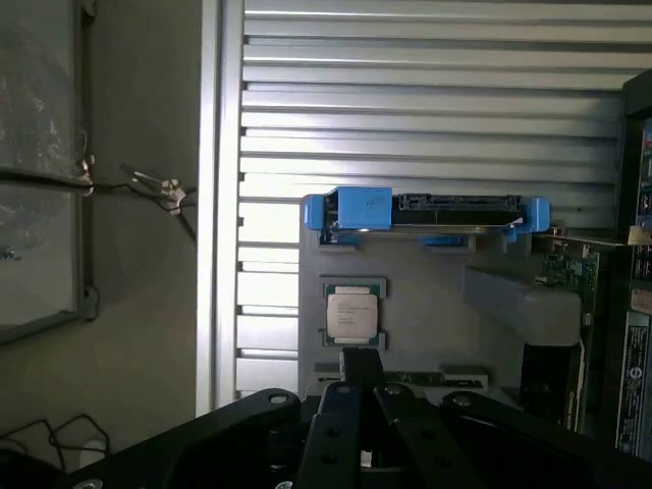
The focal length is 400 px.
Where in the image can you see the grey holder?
[428,295]

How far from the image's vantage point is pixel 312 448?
0.258ft

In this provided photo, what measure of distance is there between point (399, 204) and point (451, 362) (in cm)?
20.7

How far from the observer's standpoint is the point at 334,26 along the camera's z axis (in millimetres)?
349

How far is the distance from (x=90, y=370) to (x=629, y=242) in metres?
1.405

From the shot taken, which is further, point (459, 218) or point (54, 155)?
point (54, 155)

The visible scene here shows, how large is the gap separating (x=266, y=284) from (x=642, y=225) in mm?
318

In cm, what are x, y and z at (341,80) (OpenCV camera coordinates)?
(1.5, -14.8, 35.1)

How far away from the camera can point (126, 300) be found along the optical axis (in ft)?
3.962

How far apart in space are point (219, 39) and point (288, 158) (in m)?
0.122

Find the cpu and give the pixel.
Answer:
(352, 313)

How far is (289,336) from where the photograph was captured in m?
0.364

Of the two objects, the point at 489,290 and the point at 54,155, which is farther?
the point at 54,155

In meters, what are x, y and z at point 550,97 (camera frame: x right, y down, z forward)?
(0.196, -0.132, 0.346)

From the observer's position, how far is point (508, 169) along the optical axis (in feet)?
1.150

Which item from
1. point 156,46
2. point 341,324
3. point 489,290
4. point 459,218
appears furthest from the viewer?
point 156,46

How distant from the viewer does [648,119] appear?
31.8 cm

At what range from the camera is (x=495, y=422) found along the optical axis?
0.316 feet

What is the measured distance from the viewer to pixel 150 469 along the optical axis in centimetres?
7.6
